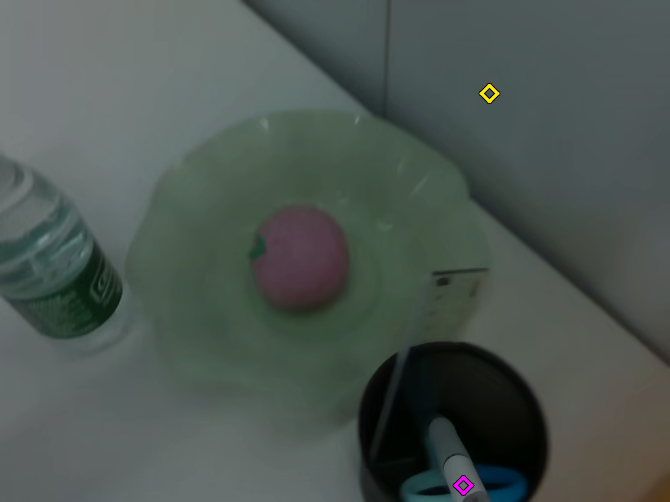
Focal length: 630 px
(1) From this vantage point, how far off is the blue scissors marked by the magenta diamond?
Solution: That's 25.8 centimetres.
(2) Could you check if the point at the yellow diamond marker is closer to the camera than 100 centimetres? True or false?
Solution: true
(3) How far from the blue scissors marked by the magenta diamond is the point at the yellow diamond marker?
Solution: ~25.3 centimetres
